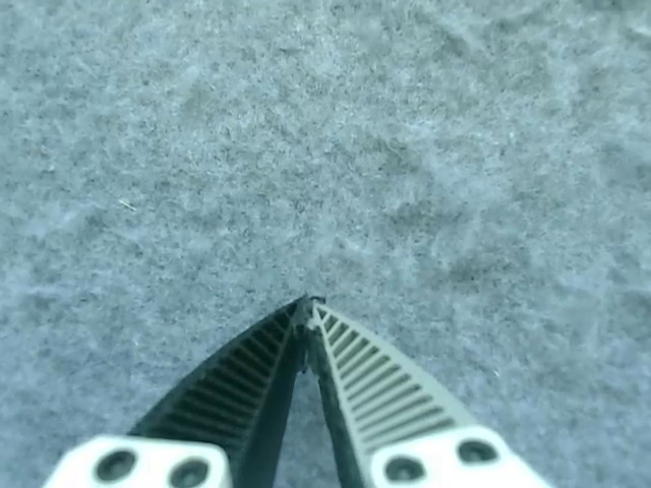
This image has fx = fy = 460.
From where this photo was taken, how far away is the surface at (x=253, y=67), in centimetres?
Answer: 14.5 cm
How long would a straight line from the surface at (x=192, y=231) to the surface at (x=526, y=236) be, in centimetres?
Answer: 10.1 cm
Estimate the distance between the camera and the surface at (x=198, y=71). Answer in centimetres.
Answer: 14.5 cm
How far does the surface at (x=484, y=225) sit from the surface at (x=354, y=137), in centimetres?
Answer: 4.8 cm
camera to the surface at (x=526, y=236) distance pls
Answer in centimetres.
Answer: 13.8 cm
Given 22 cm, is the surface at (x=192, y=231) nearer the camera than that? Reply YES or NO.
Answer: YES
